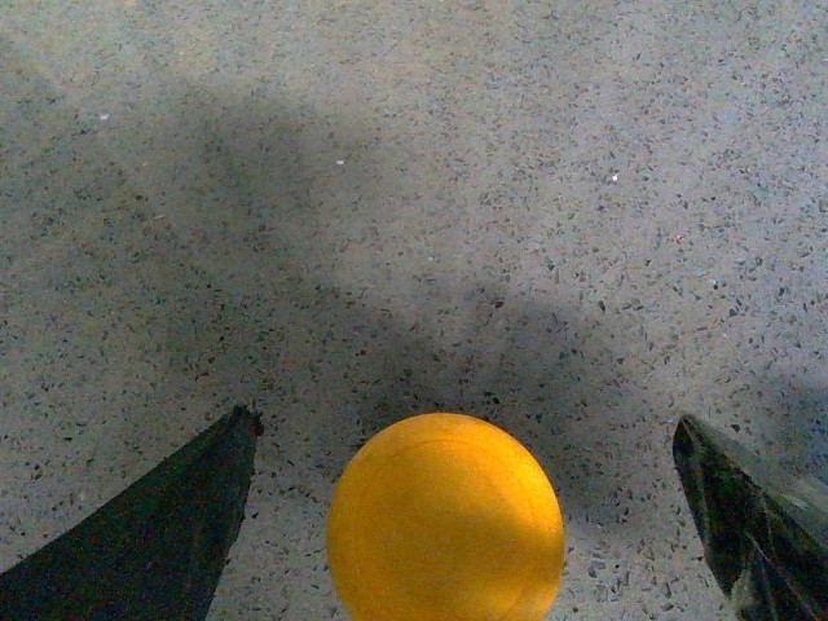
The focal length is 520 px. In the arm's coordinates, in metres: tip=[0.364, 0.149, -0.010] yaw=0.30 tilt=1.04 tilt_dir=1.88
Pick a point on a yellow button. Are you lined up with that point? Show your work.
Yellow button: pixel (445, 518)
Where the gripper would land if lowered vertically: (458, 426)
Error right in the picture: about -0.004 m
Error up in the picture: about -0.020 m
Picture right, in the arm's axes = (cos(yaw), sin(yaw)) = (cos(0.30), sin(0.30)) = (0.955, 0.296)
Picture up, in the arm's axes = (-sin(yaw), cos(yaw)) = (-0.296, 0.955)
Move = error right * picture right + error up * picture up = -0.004 * (0.955, 0.296) + (-0.020) * (-0.296, 0.955) = (0.002, -0.020) m
Goal = tip + move = (0.364, 0.149) + (0.002, -0.020) = (0.366, 0.129) m
Length of the move = sqrt(0.002^2 + (-0.020)^2) = 0.02010 m
Lined up (within 0.02 m)? 0.02010 >= 0.02, so no
